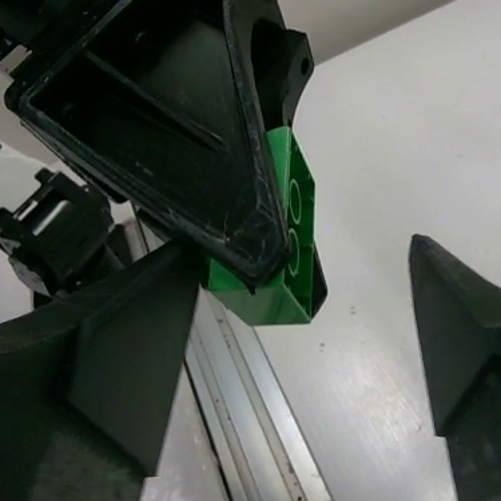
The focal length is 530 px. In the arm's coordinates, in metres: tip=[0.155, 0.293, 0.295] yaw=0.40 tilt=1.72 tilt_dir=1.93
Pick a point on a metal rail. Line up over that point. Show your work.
Metal rail: pixel (245, 398)
Where the gripper would land: (302, 247)
Offset right in the image ≈ -0.132 m
Offset up in the image ≈ 0.102 m, after correcting for the viewing angle (in raw pixels, the point is below the landing spot)
Image right, in the arm's axes = (cos(yaw), sin(yaw)) = (cos(0.40), sin(0.40)) = (0.921, 0.389)
Image up, in the arm's axes = (-sin(yaw), cos(yaw)) = (-0.389, 0.921)
Move = offset right * image right + offset up * image up = -0.132 * (0.921, 0.389) + 0.102 * (-0.389, 0.921) = (-0.161, 0.043) m
Goal = tip + move = (0.155, 0.293) + (-0.161, 0.043) = (-0.006, 0.336) m
Length of the move = sqrt((-0.161)^2 + 0.043^2) = 0.167 m
Lined up before moving (within 0.02 m)? 0.167 >= 0.02, so no
